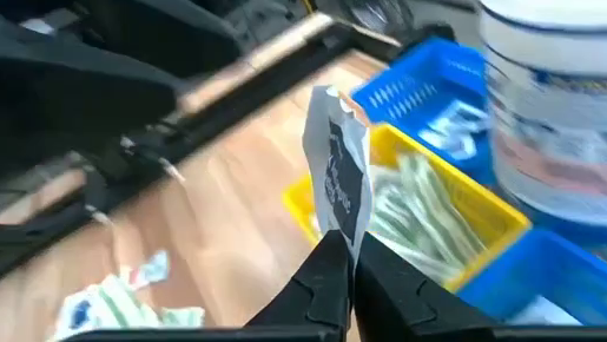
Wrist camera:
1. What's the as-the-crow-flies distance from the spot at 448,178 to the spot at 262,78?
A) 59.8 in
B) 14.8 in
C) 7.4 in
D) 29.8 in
B
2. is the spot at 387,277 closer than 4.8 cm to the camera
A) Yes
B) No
B
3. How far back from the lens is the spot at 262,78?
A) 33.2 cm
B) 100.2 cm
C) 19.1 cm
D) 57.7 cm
D
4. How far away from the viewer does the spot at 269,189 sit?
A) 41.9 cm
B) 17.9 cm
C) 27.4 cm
A
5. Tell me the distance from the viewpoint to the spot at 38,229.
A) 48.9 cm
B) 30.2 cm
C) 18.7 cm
A
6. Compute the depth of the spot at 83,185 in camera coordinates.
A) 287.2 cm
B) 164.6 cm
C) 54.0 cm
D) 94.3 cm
C
